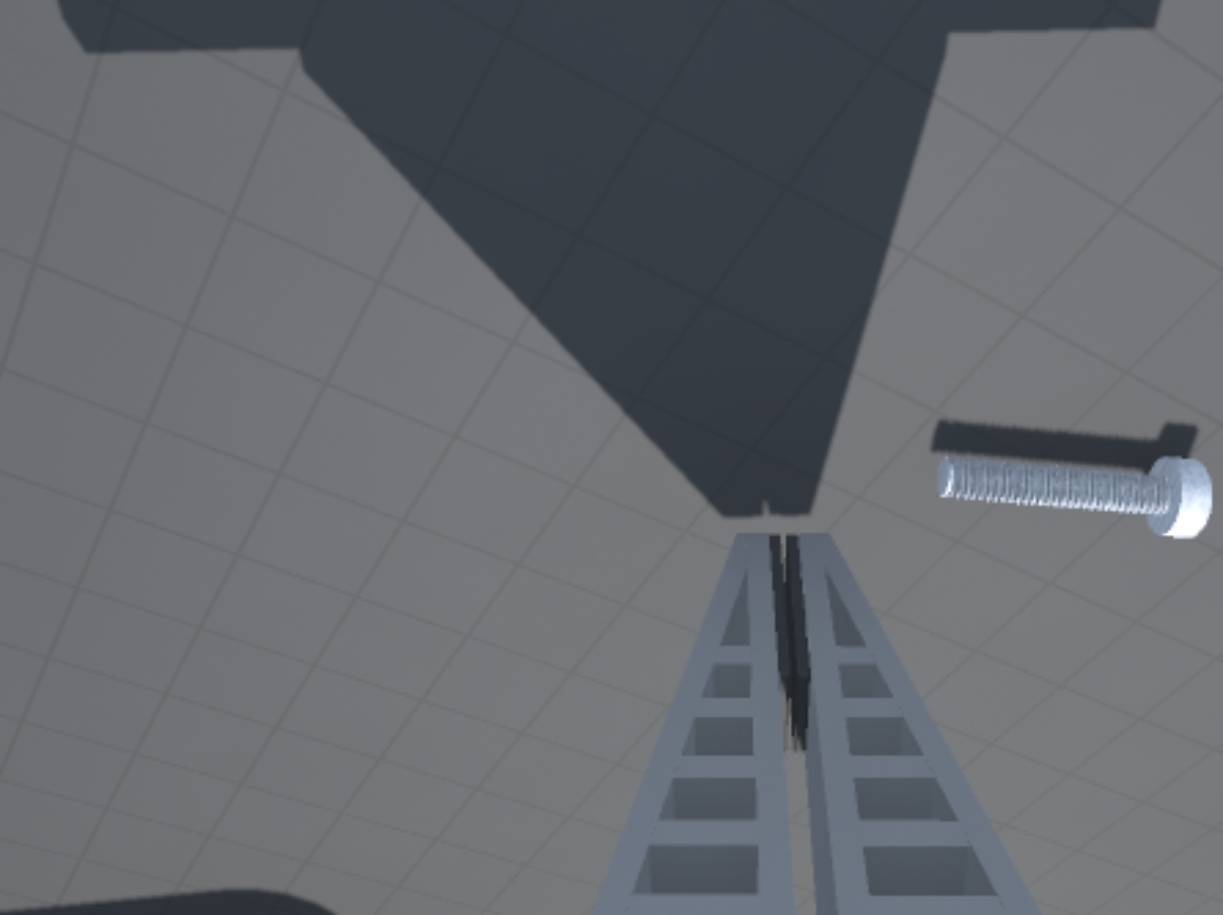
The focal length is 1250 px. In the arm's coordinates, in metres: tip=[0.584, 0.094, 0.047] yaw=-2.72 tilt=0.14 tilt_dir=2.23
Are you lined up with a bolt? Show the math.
Bolt: pixel (1152, 493)
Spot straight below the gripper: (776, 513)
Offset right in the image ≈ 0.053 m
Offset up in the image ≈ 0.009 m
Image right, in the arm's axes = (cos(yaw), sin(yaw)) = (cos(-2.72), sin(-2.72)) = (-0.912, -0.409)
Image up, in the arm's axes = (-sin(yaw), cos(yaw)) = (0.409, -0.912)
Move = offset right × image right + offset up × image up = 0.053 × (-0.912, -0.409) + 0.009 × (0.409, -0.912) = (-0.045, -0.030) m
Goal = tip + move = (0.584, 0.094) + (-0.045, -0.030) = (0.539, 0.064) m
Distance to move = √((-0.045)² + (-0.030)²) = 0.054 m
Lined up (within 0.02 m)? 0.054 ≥ 0.02, so no
